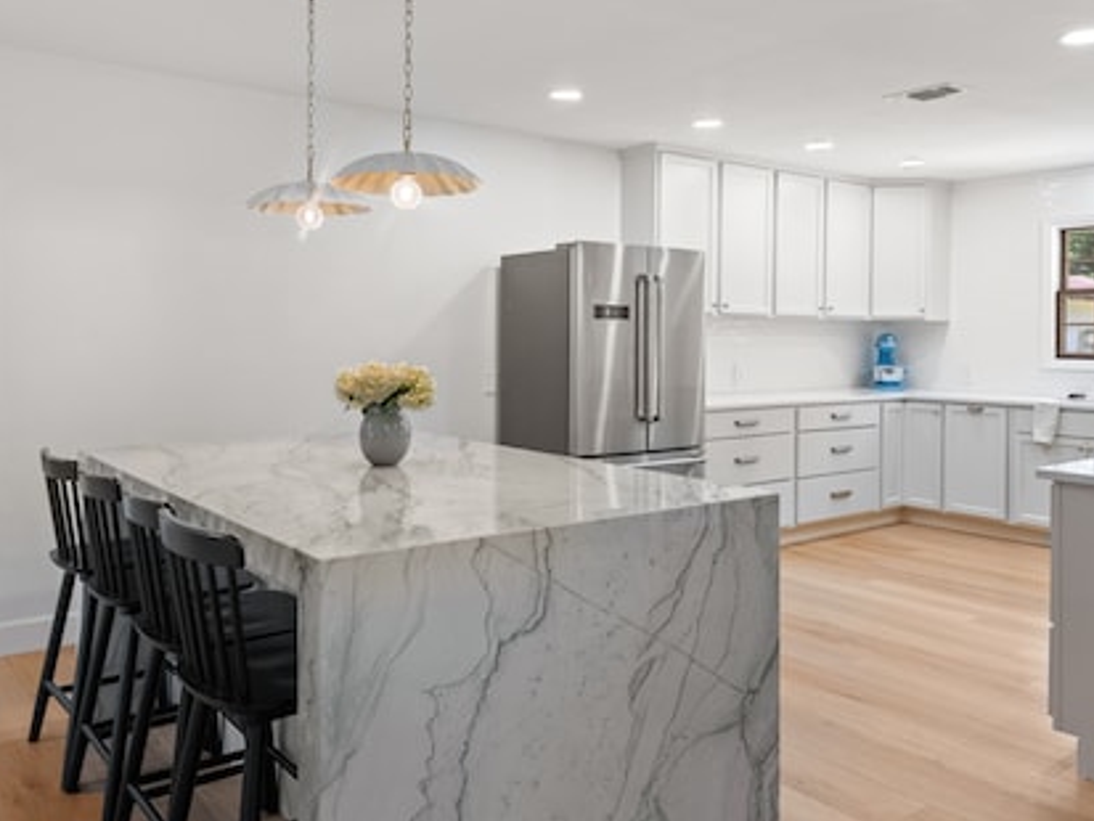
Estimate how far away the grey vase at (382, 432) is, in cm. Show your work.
Edge pixels: (385, 405), (385, 467)
Physical size ~ 18.2 cm
Size in the image = 467 - 405 = 62 px
Focal length ~ 1000 px
Depth = focal length * physical size / size in the image = 1000 * 18.2 / 62 = 293.5 cm
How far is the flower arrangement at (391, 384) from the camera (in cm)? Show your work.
Edge pixels: (334, 387), (434, 386)
Physical size ~ 29.3 cm
Size in the image = sqrt((434 - 334)**2 + (387 - 386)**2) = 100 px
Depth = focal length * physical size / size in the image = 1000 * 29.3 / 100 = 293.0 cm
